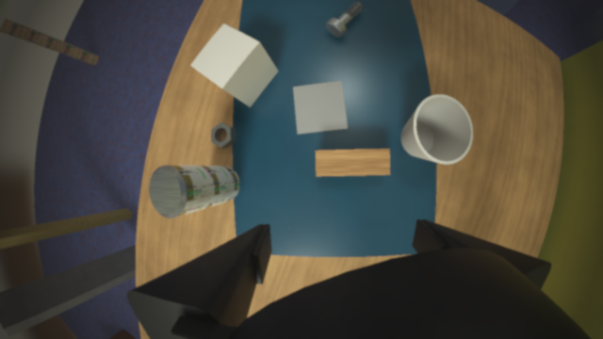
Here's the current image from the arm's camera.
What's the range from the camera to the can at column 191, row 188 in centimetres?
20.2

How far does the bolt at column 340, row 24 lie from the point of view of this shot in centimetres?
26.9

the tile at column 319, row 107 further than 50 cm from cam
no

Please report the distance between the lens and the cup at column 438, row 131. In centimetres, please.
26.0

If you measured from the camera, would the nut at column 218, row 133 or the box at column 236, row 64 be closer?
box

From where this photo was taken, how far away is the block at column 352, row 162 in centimetres?
25.5

What depth does the camera see the spot at pixel column 177, row 229 at in centimetres?
34.2

How far is the can at column 191, row 188 located from the block at column 352, row 162 in centimetres?
17.5

